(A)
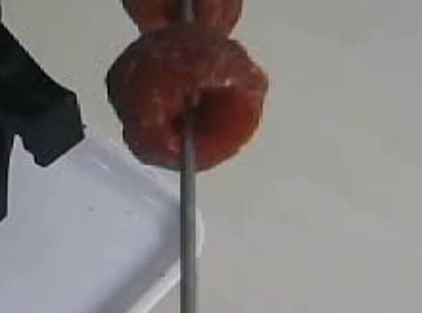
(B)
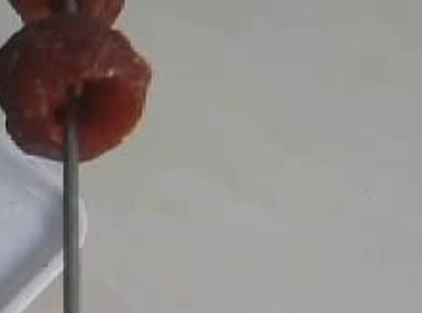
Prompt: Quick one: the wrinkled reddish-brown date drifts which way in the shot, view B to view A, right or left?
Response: Right.

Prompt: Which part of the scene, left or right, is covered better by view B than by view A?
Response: Right.

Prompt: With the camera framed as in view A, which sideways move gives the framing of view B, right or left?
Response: Right.

